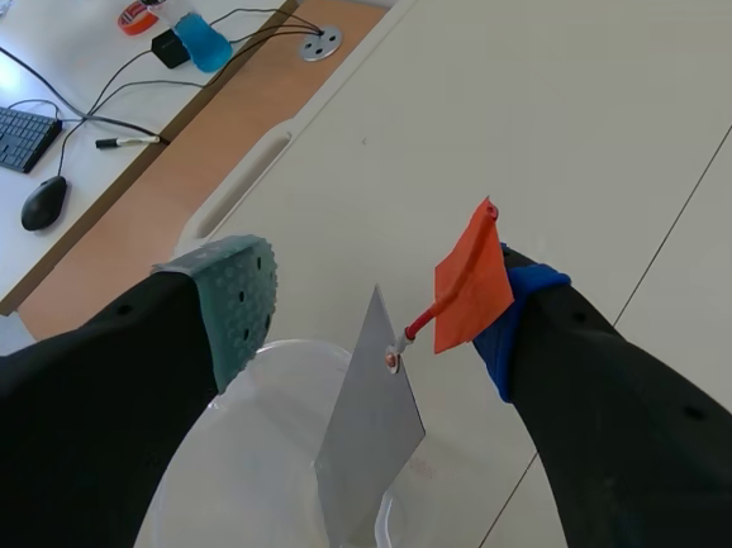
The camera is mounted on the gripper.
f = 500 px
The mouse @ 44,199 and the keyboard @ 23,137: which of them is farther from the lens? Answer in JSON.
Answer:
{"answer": "keyboard"}
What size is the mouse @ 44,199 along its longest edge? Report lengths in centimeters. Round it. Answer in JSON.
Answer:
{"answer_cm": 9}
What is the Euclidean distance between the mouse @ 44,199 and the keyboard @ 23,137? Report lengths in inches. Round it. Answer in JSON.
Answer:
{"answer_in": 9}
